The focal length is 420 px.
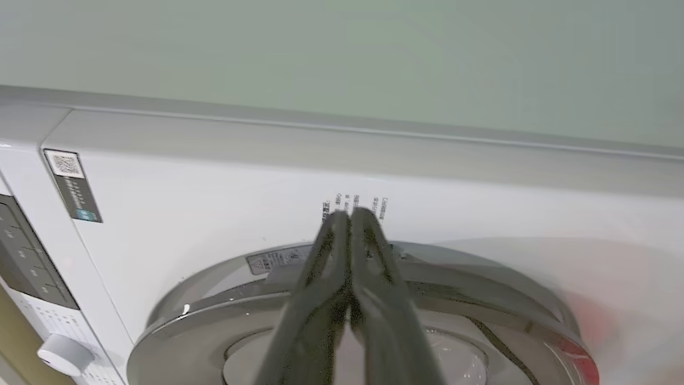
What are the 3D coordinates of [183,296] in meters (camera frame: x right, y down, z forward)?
(-0.120, 0.079, 0.324)

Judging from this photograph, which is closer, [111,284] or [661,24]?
[661,24]

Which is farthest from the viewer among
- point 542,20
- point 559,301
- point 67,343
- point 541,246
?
point 67,343

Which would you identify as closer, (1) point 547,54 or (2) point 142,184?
(1) point 547,54

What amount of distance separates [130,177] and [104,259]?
0.331 ft

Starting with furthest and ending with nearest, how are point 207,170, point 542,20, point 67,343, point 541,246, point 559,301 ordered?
point 67,343
point 559,301
point 541,246
point 207,170
point 542,20

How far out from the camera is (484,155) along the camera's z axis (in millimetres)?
257

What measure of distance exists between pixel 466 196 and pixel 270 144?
12.3cm

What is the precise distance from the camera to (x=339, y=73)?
0.236m

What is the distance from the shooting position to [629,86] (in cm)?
24.1

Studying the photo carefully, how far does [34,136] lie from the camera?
246mm

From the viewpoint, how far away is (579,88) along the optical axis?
243 mm

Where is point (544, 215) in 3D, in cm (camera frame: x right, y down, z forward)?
(12.7, 1.5, 26.1)

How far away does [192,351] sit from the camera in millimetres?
358

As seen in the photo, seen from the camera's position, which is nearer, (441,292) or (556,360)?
(441,292)

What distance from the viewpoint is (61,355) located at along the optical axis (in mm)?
417

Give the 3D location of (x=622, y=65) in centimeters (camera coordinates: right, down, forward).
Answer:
(16.4, -7.4, 23.2)

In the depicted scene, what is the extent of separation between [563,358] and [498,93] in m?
0.210

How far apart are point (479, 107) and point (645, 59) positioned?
0.318 feet

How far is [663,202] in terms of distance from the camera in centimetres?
25.3

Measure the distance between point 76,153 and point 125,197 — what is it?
40 mm

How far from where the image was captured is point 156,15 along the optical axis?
0.692 feet

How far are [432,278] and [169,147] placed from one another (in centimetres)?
18.6
